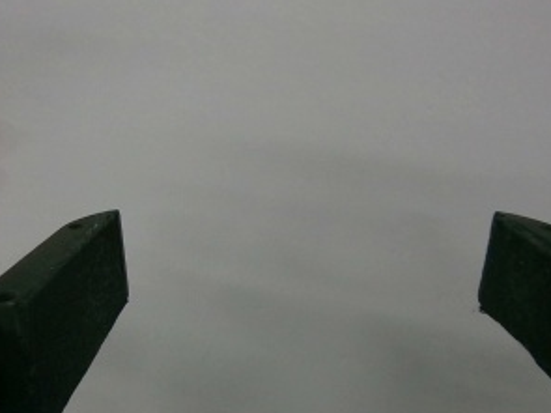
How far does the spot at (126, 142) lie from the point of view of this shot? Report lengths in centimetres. The depth is 16.7 cm.
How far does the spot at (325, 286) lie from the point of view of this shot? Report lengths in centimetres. The depth is 12.8 cm.
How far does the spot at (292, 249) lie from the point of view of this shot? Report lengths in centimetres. The depth is 13.6 cm.
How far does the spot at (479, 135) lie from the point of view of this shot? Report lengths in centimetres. The depth is 16.8 cm.
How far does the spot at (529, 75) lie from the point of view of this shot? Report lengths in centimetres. The depth is 19.2 cm.
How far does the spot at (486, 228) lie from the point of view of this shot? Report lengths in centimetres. The depth is 14.1 cm.
